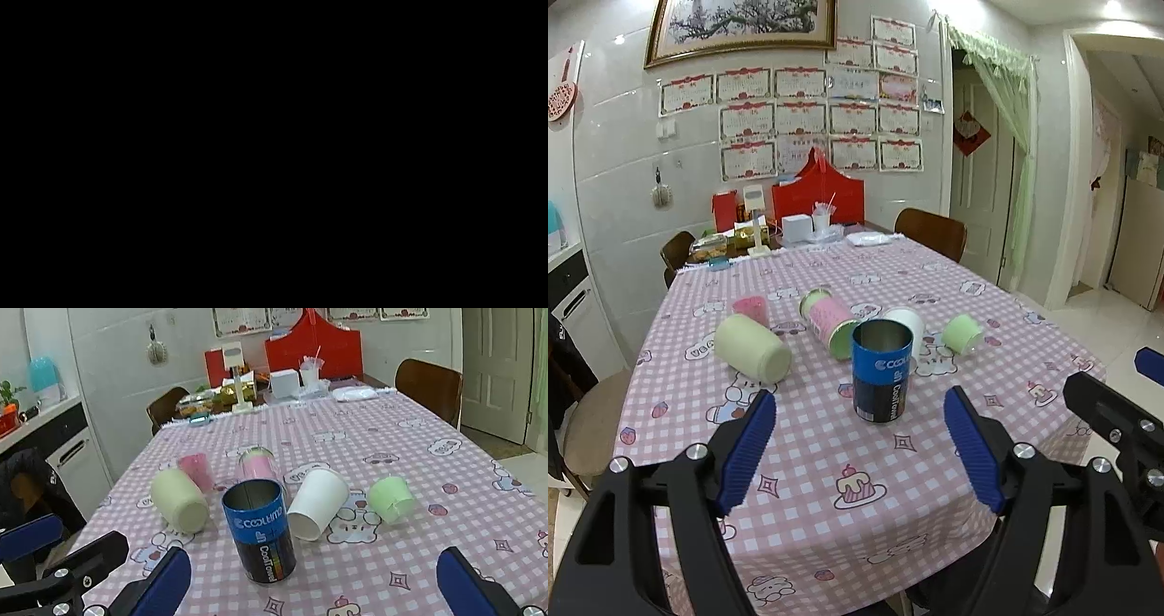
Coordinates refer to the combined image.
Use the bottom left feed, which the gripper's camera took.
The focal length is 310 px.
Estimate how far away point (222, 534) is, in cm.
44.7
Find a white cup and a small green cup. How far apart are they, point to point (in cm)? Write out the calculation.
White cup: at (319, 503), depth ≈ 40.8 cm
Small green cup: at (392, 499), depth ≈ 39.9 cm
Difference across the image ≈ 9.6 cm
Depth difference = 40.8 - 39.9 = 0.9 cm
Straight-line distance = √(difference across the image² + depth difference²) = √(9.6² + 0.9²) = 9.6 cm
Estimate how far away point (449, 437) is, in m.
0.660
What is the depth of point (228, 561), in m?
0.392
